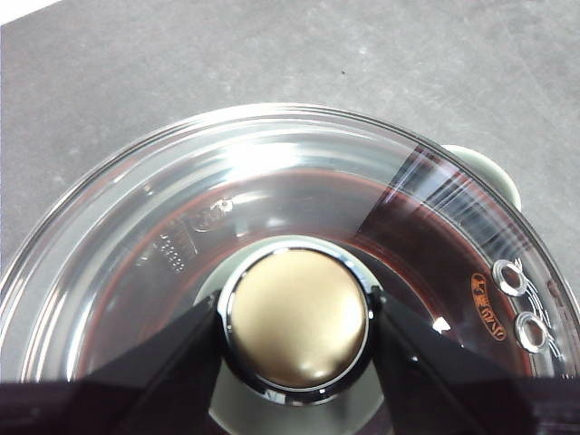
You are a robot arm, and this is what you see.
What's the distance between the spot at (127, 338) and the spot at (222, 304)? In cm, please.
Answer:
7.4 cm
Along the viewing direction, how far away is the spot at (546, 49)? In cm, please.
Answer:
47.2 cm
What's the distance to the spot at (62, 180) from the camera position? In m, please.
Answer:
0.377 m
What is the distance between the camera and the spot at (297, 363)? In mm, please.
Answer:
104 mm
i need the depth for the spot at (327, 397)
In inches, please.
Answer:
4.1 in
